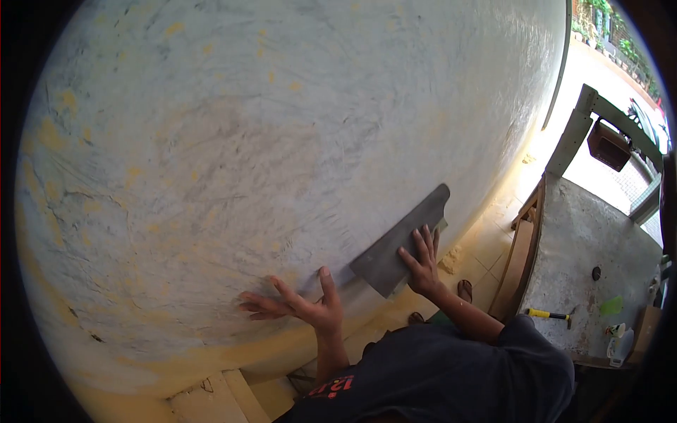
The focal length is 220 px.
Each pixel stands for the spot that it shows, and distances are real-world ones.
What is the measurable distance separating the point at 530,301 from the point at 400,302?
0.822m

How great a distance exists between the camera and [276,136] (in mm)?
140

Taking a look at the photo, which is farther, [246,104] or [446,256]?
[446,256]

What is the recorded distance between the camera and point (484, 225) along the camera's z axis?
1.373 meters

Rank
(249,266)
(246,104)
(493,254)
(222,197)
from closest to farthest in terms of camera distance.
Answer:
(246,104) → (222,197) → (249,266) → (493,254)

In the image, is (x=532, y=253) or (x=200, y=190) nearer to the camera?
(x=200, y=190)

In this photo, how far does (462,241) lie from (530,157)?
1131 millimetres

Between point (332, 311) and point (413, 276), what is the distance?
195mm

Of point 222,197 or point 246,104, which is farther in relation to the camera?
point 222,197

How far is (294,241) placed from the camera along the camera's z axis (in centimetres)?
23.1

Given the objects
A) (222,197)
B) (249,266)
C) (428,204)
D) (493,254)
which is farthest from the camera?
(493,254)

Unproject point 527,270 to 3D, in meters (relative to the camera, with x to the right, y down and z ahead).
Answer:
(0.767, 0.273, 0.652)

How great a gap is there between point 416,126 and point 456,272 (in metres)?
1.399

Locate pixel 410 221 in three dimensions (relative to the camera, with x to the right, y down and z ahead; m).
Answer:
(0.112, 0.028, 0.373)

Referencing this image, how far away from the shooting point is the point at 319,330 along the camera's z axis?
1.072 ft

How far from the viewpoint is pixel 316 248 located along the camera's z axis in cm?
27.0

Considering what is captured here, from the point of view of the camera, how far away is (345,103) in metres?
0.155

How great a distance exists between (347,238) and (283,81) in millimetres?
223

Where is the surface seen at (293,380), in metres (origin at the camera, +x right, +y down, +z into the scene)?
(-0.449, 1.466, 1.339)

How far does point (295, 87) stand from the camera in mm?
124

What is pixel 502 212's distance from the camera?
1351 mm

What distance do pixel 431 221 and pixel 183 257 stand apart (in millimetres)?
436

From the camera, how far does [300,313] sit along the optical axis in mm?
284
